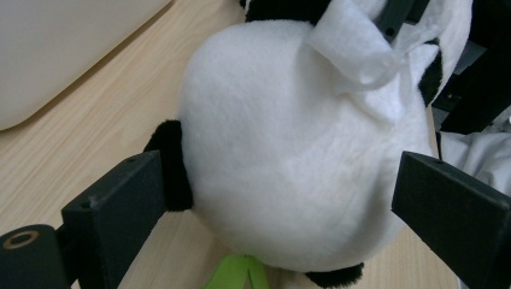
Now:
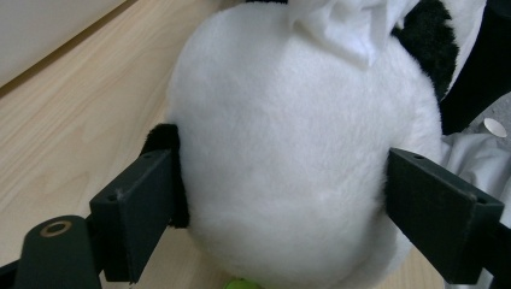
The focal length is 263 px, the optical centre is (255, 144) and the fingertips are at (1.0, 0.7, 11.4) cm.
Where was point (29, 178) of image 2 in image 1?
[79, 179]
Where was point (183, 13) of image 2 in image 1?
[205, 25]
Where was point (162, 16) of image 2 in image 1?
[185, 28]
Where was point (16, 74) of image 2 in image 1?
[58, 92]
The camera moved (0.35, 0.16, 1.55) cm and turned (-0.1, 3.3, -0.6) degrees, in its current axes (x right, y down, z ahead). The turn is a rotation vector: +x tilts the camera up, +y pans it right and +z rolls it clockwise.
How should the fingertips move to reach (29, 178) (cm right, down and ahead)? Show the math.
Same point in image 1: (79, 179)
Lens distortion: small
Without the rotation = (79, 179) rotated by (0.1, -3.3, 0.6) degrees = (56, 178)
Disparity in x = 56 - 29 = 27 px
Pixels from centre = 56 - 255 = -199 px
Depth = (focal length × move right - pixels from centre × move ahead) / disparity = (263 × 0.35 - (-199) × 1.55) / 27 = (92.05 - (-308.45)) / 27 = 400.5 / 27 = 14.8 cm
Right of the camera ≈ -12.9 cm
Down from the camera ≈ 1.9 cm
Offset = (right, down, depth) - fingertips = (-12.9, 1.9, 14.8) - (1.0, 0.7, 11.4) = (-13.9, 1.2, 3.4) cm
Is that point where the fingertips would close? no
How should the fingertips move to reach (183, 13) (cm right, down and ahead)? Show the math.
Same point in image 1: (205, 25)
Lens distortion: small
Without the rotation = (205, 25) rotated by (0.1, -3.3, 0.6) degrees = (190, 22)
Disparity in y = 22 - 13 = 9 px, too small to triangulate
Depth ≈ 26.1 cm
Right of the camera = (x - centre x) × depth / focal length = (183 - 255) × 26.1 / 263 = -7.1 cm
Down from the camera = (y - centre y) × depth / focal length = (13 - 144) × 26.1 / 263 = -13.0 cm
Offset = (right, down, depth) - fingertips = (-7.1, -13.0, 26.1) - (1.0, 0.7, 11.4) = (-8.1, -13.7, 14.7) cm
Is that point where the fingertips would close? no
